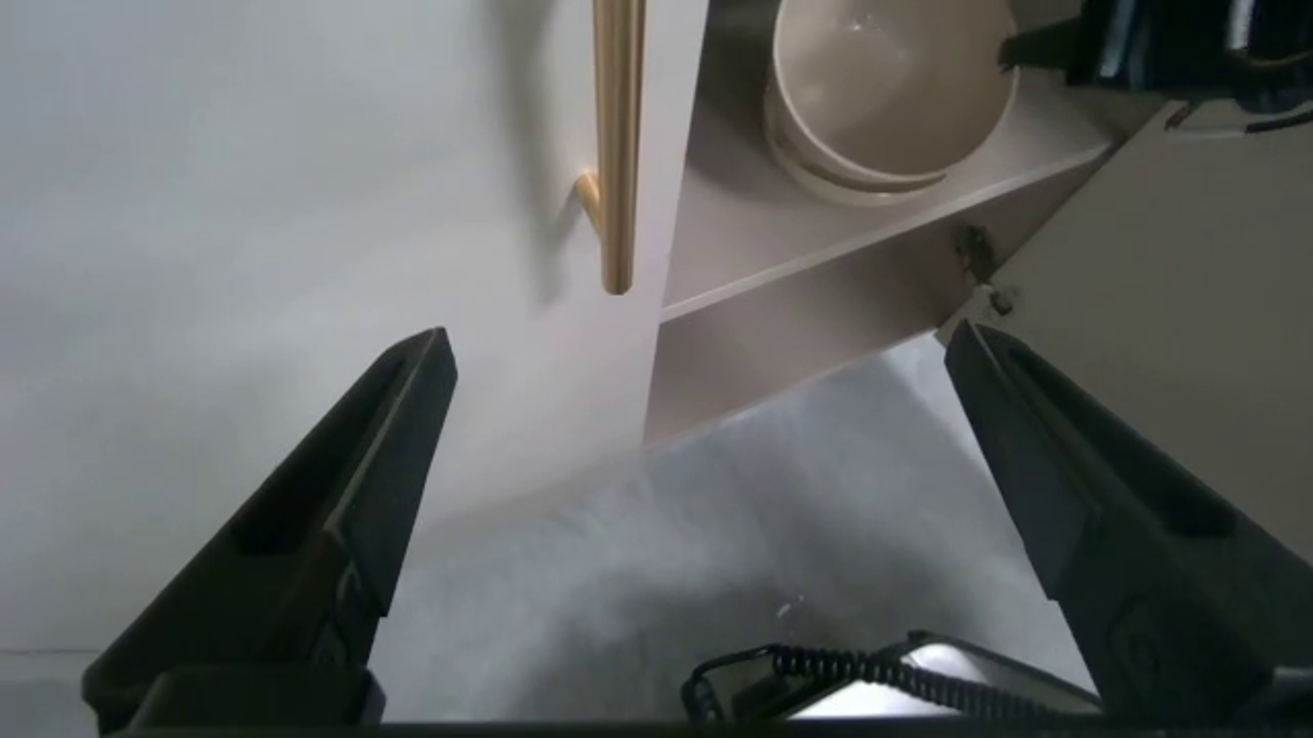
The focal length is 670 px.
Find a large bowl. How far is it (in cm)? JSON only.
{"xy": [891, 93], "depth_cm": 44.4}
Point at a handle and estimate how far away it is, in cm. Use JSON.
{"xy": [608, 185], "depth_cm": 19.7}
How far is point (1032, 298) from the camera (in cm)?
62.5
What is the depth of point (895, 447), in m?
0.82
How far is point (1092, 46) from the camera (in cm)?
30.8
